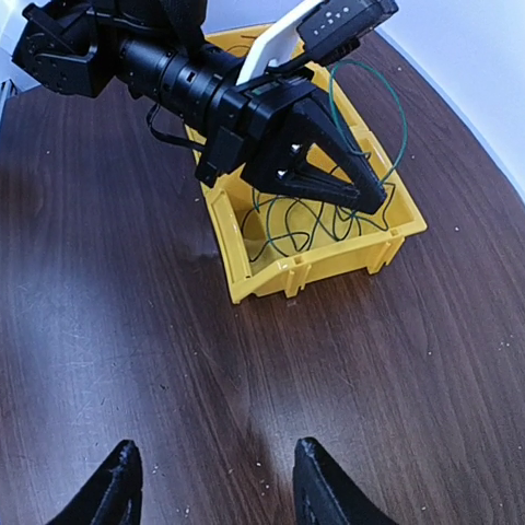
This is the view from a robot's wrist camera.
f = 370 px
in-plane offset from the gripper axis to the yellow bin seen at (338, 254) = right by 99mm and down by 24mm
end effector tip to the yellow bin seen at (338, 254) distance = 227mm
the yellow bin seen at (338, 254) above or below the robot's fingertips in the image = above
